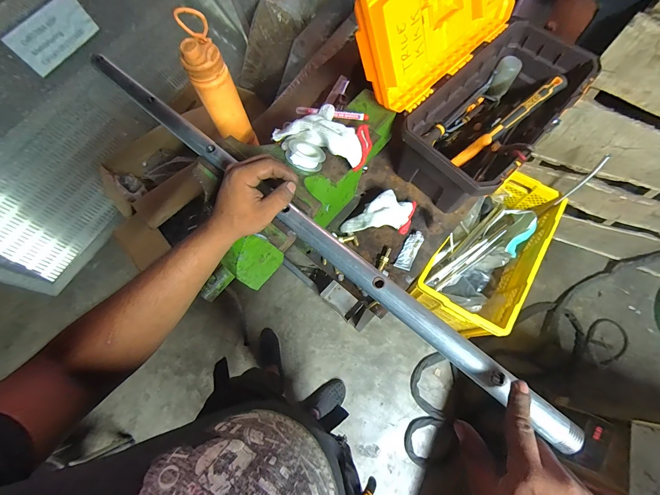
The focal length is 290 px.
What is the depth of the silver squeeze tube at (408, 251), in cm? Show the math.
Edges: (419, 230), (400, 269)
Physical size parallel to the image plane ~ 9.2 cm
Size in the image = sqrt((419 - 400)**2 + (269 - 230)**2) = 43 px
Distance from the camera = focal length * physical size / size in the image = 290 * 9.2 / 43 = 62.0 cm
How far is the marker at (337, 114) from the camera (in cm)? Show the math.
Edges: (295, 110), (368, 117)
Physical size parallel to the image plane ~ 13.7 cm
Size in the image = sqrt((368 - 295)**2 + (117 - 110)**2) = 73 px
Distance from the camera = focal length * physical size / size in the image = 290 * 13.7 / 73 = 54.4 cm
